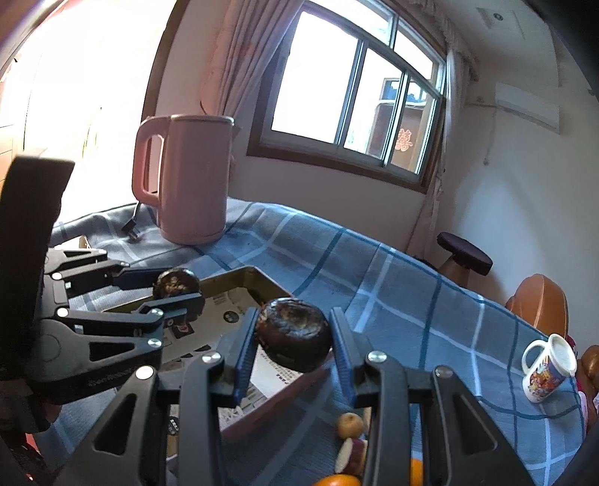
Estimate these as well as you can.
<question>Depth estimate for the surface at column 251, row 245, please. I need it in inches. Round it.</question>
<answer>~16 inches</answer>
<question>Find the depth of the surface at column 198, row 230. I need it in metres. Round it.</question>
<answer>~0.38 metres</answer>
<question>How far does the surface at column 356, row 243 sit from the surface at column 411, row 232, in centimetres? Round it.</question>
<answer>~220 centimetres</answer>
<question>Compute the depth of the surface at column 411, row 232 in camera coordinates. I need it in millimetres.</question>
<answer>~2248 millimetres</answer>
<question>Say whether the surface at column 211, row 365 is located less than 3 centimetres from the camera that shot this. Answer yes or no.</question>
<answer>no</answer>
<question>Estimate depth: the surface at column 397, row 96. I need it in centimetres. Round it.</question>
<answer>~137 centimetres</answer>
